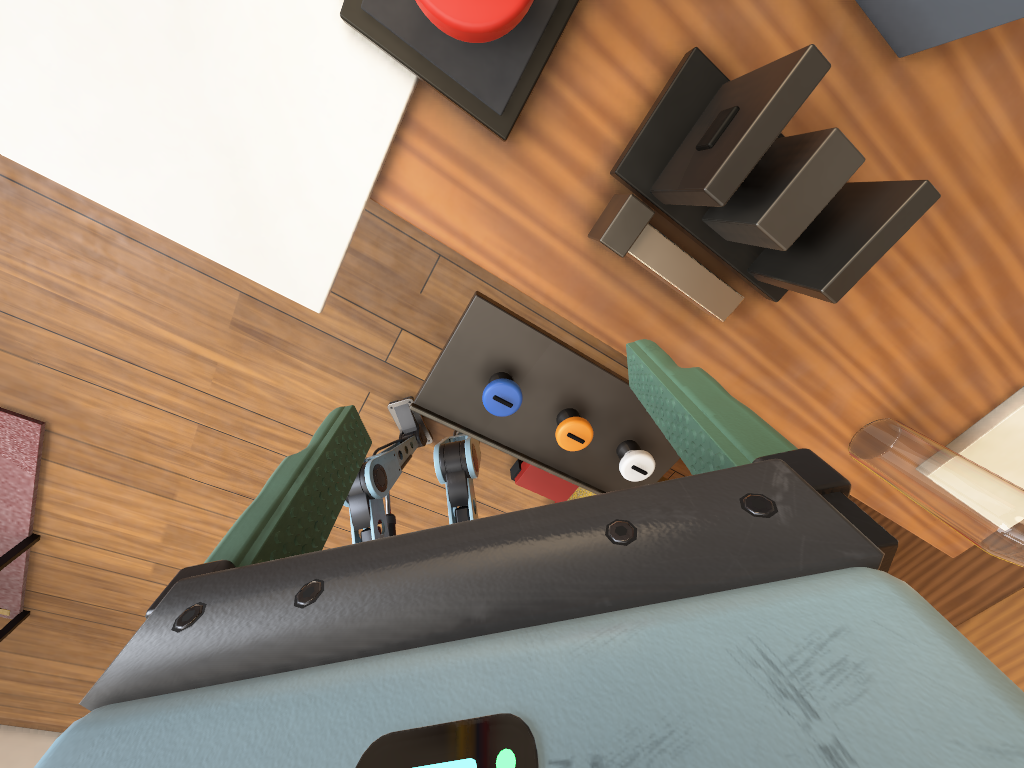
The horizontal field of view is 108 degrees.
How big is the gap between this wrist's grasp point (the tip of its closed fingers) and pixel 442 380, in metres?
0.25

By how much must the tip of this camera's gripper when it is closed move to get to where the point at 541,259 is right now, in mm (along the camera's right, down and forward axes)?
(37, -127, 213)

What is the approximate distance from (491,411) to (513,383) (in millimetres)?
36

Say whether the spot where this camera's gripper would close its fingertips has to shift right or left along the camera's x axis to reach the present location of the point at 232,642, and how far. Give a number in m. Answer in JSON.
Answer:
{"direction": "left", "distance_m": 0.034}

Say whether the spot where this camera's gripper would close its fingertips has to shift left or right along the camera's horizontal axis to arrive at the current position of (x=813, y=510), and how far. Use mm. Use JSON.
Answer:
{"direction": "right", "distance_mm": 51}

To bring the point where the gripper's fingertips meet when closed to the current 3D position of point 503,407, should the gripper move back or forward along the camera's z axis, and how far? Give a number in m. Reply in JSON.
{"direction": "forward", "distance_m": 0.215}

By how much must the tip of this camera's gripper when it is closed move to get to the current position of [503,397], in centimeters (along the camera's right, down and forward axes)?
(0.0, 0.9, 21.0)

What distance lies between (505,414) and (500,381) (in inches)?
1.42

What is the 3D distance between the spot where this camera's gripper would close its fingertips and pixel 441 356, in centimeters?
23.7

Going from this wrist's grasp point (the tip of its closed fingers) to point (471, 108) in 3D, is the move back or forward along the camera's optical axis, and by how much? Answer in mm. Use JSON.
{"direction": "forward", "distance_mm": 140}

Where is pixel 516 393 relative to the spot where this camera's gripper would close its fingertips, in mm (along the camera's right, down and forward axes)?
(12, 5, 209)

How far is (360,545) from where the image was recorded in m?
0.07

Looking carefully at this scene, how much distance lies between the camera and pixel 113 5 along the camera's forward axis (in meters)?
0.26

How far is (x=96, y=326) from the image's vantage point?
42.94 inches

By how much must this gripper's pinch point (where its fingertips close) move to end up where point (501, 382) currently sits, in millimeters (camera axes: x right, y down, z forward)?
(-2, -6, 205)

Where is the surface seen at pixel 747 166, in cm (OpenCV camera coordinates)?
(15.3, -14.1, 24.0)

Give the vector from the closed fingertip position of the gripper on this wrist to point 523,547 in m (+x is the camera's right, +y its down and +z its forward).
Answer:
(0.010, 0.021, -0.094)

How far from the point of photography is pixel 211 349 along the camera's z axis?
1147mm

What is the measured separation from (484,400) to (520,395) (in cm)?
3.6

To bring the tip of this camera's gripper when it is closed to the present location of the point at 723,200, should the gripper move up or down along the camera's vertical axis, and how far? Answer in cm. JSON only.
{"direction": "up", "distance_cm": 12.8}
